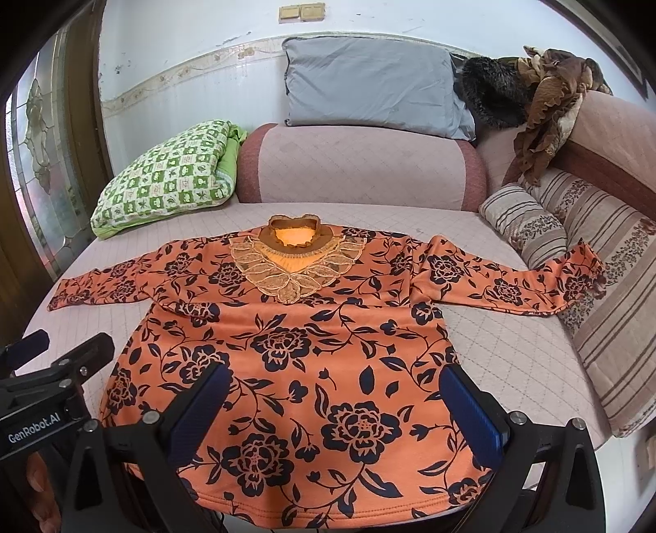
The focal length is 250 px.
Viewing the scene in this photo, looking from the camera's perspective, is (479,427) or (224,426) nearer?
(479,427)

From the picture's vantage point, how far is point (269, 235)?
1.886 feet

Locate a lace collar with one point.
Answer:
(289, 281)

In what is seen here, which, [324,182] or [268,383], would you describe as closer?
[268,383]

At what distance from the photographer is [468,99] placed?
0.685 m

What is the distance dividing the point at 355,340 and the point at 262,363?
12.6 centimetres

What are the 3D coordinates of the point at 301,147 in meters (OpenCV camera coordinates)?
(-0.100, -0.469, 0.753)

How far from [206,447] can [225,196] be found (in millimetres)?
703

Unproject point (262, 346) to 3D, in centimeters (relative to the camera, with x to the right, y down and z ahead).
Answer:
(-9.5, 8.1, 33.2)

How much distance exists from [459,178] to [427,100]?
1.109 feet

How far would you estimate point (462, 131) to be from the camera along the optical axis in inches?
29.96

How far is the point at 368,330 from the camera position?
1.123 feet

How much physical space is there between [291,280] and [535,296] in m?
0.469

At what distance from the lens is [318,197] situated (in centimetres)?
79.6

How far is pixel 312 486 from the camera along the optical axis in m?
0.185

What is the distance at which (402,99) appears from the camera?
0.719 meters

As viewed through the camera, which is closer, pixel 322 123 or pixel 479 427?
pixel 479 427

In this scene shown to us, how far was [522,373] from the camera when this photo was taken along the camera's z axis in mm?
271
